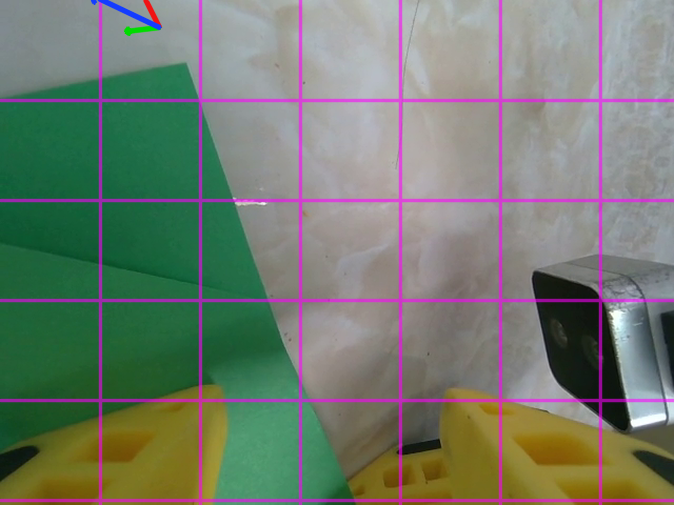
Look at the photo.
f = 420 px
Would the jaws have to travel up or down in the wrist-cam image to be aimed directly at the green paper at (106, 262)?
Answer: Up
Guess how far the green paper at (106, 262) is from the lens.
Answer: 7.1 cm
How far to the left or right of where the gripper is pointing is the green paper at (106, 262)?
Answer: Left: 4.0 cm
